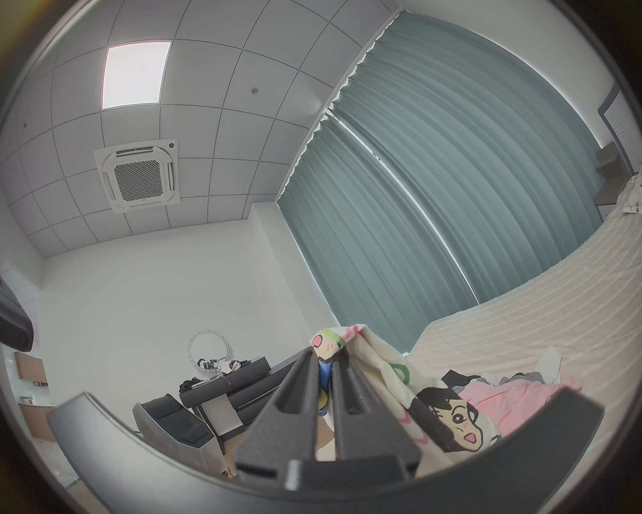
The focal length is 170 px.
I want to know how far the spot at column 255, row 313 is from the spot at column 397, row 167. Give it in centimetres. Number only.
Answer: 240
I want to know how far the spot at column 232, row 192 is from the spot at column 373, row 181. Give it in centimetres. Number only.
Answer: 197
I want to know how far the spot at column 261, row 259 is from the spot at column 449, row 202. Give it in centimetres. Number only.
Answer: 257
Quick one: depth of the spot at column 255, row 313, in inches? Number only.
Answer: 89
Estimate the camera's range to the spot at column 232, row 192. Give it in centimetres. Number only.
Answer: 229
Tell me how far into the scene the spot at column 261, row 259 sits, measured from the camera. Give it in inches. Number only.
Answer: 107
